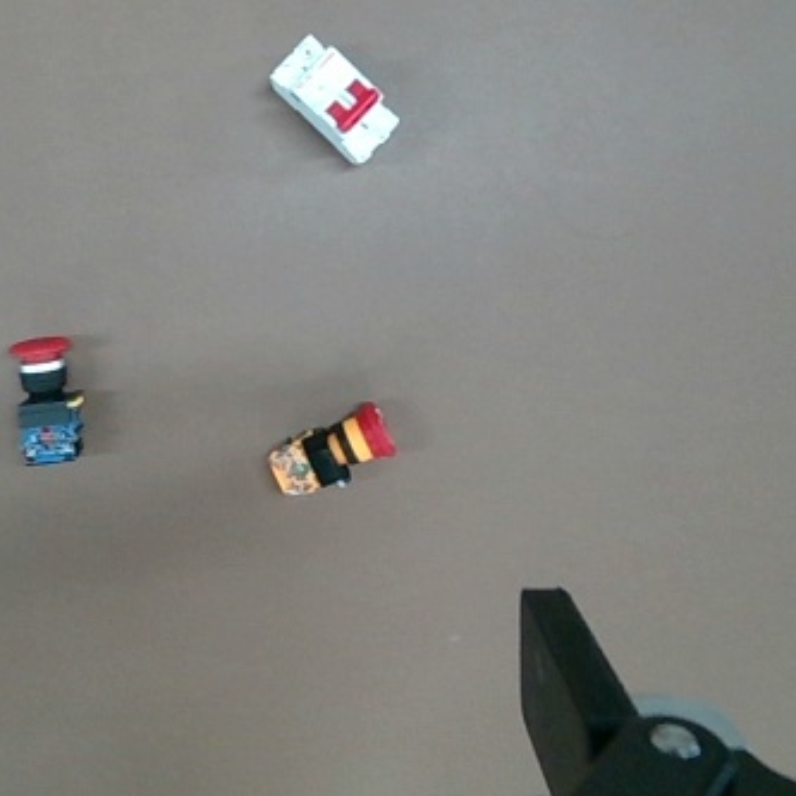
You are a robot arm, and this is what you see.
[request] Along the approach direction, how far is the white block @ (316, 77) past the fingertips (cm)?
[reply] 40 cm
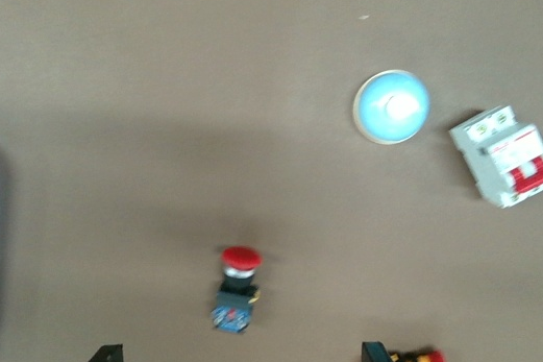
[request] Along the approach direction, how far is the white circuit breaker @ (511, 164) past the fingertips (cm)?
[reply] 15 cm
